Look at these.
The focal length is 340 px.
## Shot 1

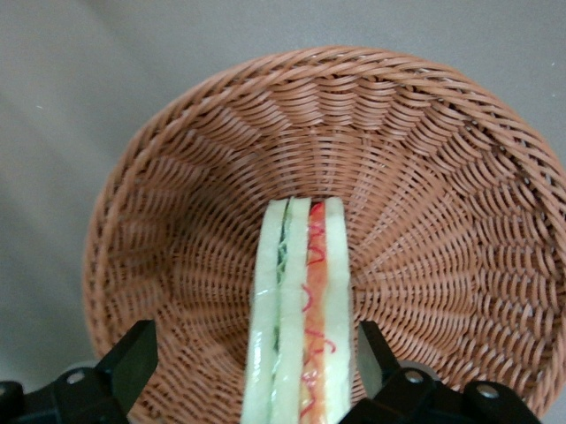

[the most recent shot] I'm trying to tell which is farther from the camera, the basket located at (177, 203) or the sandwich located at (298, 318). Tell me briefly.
Looks like the basket.
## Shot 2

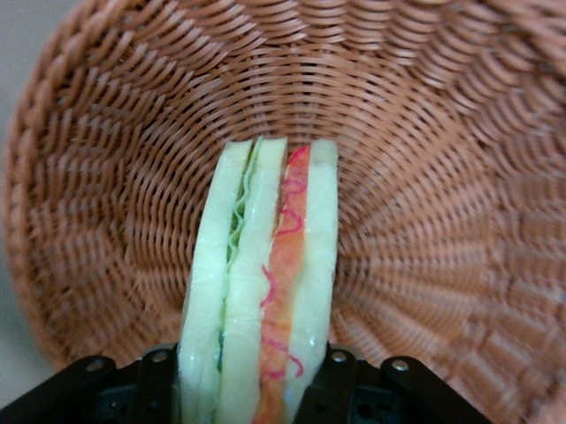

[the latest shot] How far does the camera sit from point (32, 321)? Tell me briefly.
Somewhere near 17.9 cm.
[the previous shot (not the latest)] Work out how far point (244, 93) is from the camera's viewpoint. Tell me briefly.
Close to 17.8 cm.
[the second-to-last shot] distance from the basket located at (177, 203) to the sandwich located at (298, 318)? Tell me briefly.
I'd say 11.2 cm.
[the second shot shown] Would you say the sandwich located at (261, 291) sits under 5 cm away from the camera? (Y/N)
N.
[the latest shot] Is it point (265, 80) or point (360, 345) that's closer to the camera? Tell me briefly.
Point (265, 80), I think.
